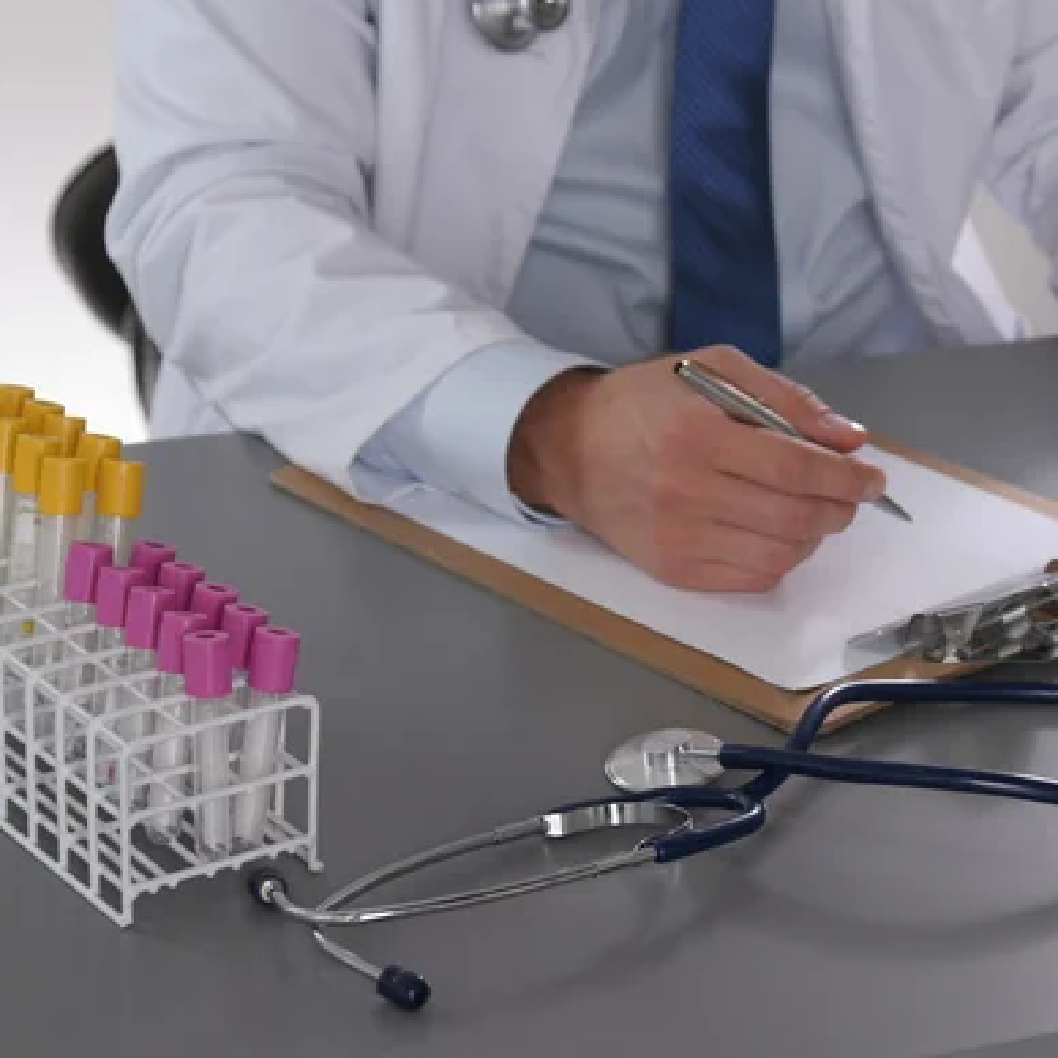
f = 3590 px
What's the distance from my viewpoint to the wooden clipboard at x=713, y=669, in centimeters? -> 142.4cm
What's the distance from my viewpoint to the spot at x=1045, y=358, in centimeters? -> 182.8cm
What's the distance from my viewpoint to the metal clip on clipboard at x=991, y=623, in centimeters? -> 143.4cm
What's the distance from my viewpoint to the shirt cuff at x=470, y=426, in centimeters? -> 157.3cm
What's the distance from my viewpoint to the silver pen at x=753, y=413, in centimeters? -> 152.6cm
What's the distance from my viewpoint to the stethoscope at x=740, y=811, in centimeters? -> 130.1cm
